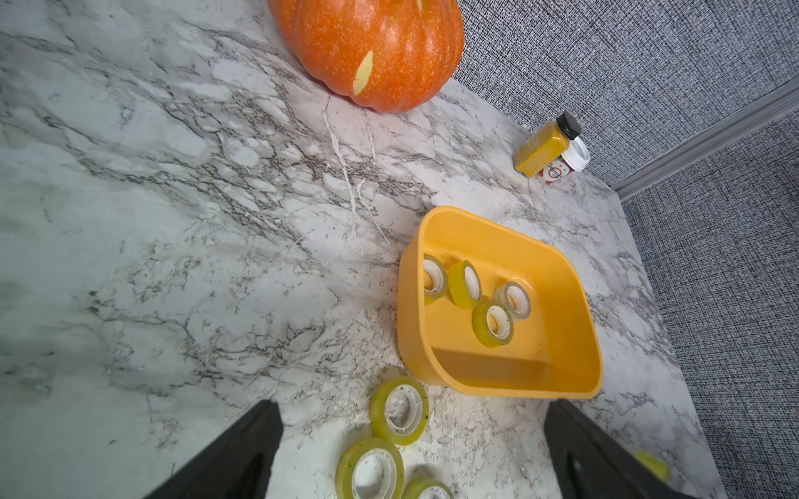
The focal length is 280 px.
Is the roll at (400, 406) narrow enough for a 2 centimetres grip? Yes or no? no
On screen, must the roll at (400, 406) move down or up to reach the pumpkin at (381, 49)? up
